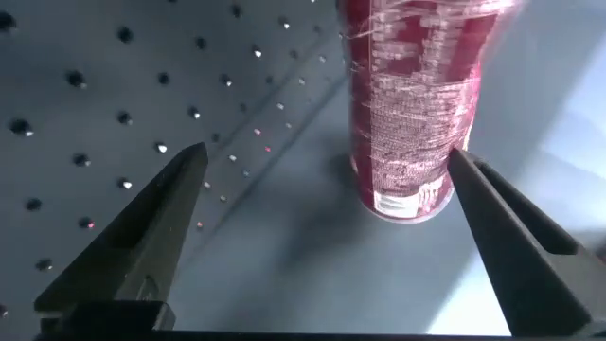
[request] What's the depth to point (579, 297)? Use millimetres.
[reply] Approximately 66 millimeters.
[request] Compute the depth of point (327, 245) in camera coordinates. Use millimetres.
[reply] Approximately 214 millimeters.
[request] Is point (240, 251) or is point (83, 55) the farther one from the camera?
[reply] Point (240, 251).
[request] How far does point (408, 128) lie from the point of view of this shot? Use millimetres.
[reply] Approximately 121 millimeters.
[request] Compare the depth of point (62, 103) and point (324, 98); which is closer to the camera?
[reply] Point (62, 103).
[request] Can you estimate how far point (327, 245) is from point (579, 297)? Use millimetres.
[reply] Approximately 155 millimeters.
